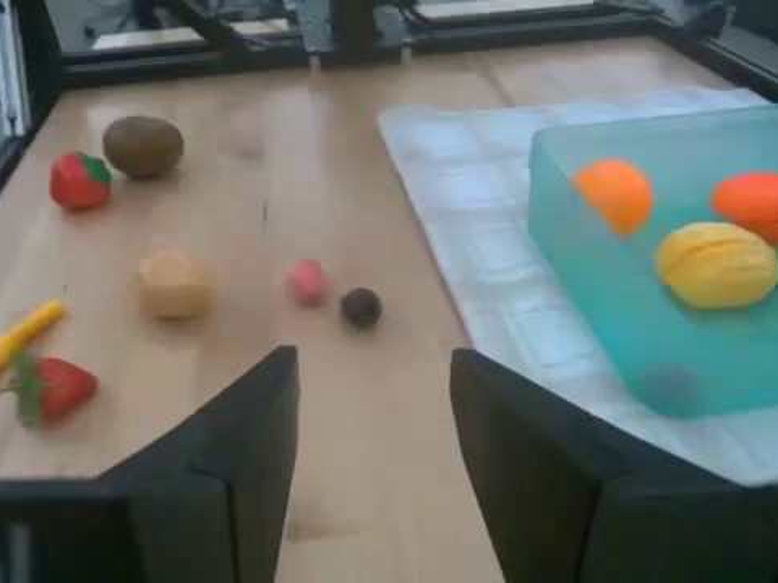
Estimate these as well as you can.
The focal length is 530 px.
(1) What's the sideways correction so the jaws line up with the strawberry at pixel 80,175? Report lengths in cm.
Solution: left by 20.4
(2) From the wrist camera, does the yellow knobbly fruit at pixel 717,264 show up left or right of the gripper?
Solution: right
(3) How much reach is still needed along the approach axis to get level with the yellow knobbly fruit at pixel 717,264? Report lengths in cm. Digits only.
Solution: 17.6
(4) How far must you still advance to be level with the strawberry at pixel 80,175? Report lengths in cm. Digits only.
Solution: 30.9
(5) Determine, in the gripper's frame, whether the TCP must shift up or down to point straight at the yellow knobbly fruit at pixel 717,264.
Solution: down
